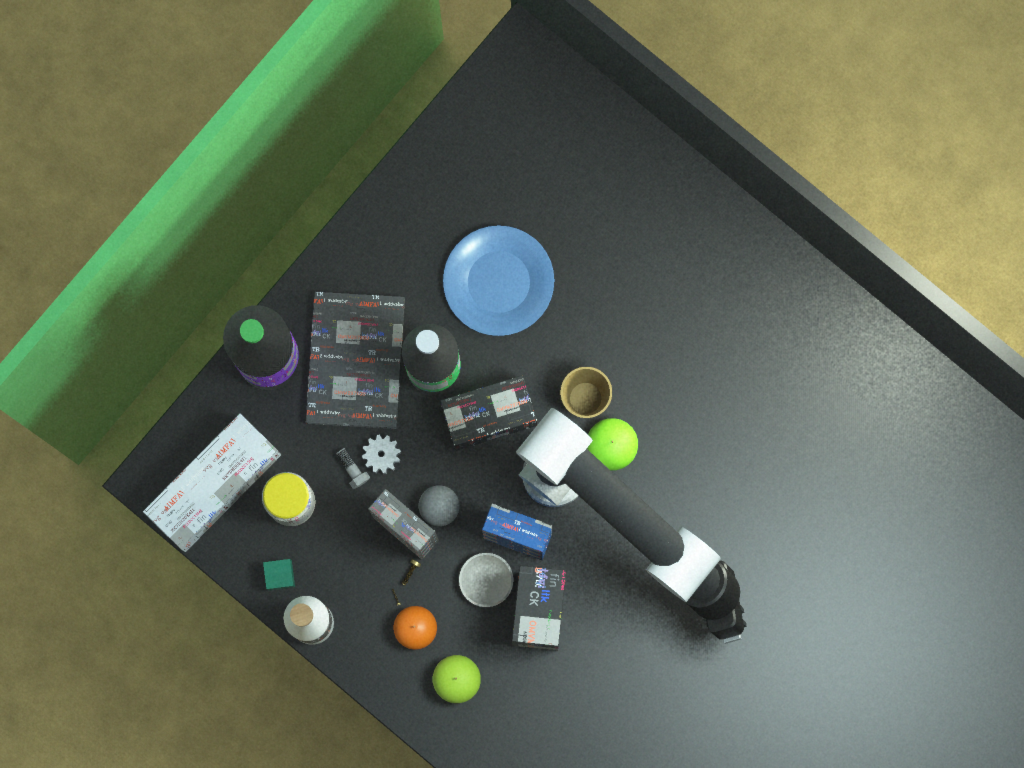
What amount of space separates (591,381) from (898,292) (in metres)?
0.45

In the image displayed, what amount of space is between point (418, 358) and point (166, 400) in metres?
1.19

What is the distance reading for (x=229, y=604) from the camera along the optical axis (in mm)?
5877

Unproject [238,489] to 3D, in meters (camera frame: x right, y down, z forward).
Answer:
(-0.375, 0.145, 4.946)

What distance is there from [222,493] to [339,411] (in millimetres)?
204

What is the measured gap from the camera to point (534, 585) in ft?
15.91

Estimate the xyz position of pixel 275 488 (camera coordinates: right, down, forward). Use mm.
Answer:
(-322, 142, 4901)

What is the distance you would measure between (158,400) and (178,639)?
39.4cm

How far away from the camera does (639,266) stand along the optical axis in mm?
5050

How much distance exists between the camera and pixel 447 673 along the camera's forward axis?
492.8 cm

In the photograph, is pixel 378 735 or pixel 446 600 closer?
pixel 446 600

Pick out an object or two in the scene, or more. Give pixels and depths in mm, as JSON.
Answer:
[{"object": "block", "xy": [279, 574], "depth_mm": 4968}, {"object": "gear", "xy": [384, 460], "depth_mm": 5000}]

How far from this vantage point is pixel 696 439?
5.02 m

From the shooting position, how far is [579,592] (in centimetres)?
499.9

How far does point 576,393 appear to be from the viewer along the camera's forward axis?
5026mm

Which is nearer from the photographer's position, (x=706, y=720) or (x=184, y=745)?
(x=706, y=720)

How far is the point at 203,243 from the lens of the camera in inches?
214.78
